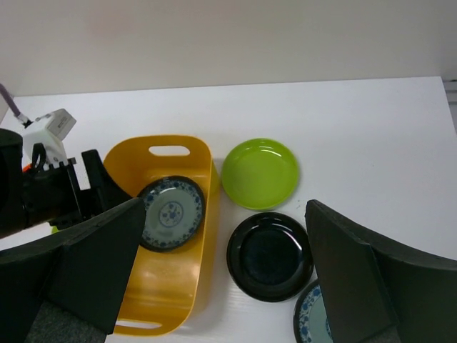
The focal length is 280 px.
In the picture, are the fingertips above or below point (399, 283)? above
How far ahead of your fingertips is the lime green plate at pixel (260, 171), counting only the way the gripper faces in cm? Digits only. 28.0
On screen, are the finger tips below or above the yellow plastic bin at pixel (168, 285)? above
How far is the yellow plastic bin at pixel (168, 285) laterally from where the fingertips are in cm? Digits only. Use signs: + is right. -11.5
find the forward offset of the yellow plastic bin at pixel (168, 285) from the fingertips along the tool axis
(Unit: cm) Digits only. 8.3
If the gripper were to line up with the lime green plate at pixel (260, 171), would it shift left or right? right
